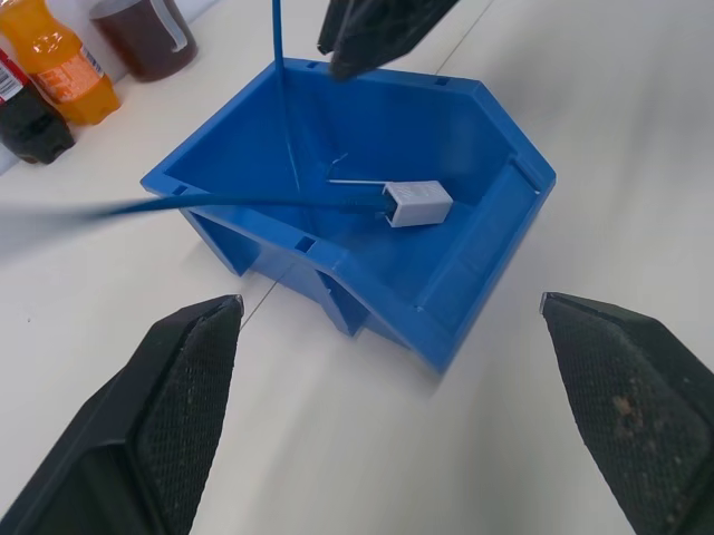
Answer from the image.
how wide would u say the white coupler at pixel [418, 202] is about 3.2 cm
